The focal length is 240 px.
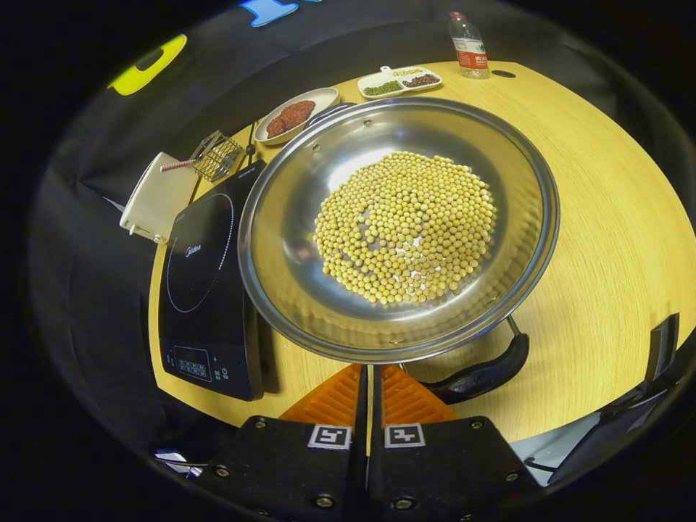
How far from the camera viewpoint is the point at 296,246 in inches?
8.83

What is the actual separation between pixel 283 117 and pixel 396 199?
0.383m

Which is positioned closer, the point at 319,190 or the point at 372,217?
the point at 372,217

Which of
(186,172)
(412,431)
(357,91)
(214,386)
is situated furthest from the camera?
(186,172)

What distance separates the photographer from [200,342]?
0.765ft

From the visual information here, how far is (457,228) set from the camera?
175 millimetres

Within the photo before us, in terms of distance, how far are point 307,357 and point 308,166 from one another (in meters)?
0.230

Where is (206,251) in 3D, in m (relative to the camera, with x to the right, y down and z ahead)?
(-0.196, -0.015, 0.280)

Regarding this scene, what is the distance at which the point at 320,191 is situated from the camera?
0.241m

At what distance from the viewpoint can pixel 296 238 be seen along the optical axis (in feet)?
0.749

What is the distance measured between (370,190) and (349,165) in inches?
1.82

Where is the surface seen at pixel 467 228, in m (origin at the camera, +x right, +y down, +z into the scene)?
(0.097, -0.031, 0.171)

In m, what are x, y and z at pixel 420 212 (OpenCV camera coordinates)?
(0.063, -0.049, 0.195)

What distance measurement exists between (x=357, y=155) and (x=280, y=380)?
0.965 feet

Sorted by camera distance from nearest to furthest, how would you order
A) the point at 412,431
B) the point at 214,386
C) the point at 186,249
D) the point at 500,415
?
1. the point at 412,431
2. the point at 500,415
3. the point at 214,386
4. the point at 186,249

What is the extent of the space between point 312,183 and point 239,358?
0.223m

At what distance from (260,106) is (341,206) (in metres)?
0.558

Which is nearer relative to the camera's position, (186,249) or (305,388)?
(305,388)

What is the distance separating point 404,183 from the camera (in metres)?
0.209

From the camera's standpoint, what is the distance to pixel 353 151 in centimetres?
23.0

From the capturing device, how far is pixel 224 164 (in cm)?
41.4

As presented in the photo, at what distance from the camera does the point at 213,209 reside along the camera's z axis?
311 mm

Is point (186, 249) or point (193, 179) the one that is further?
point (193, 179)
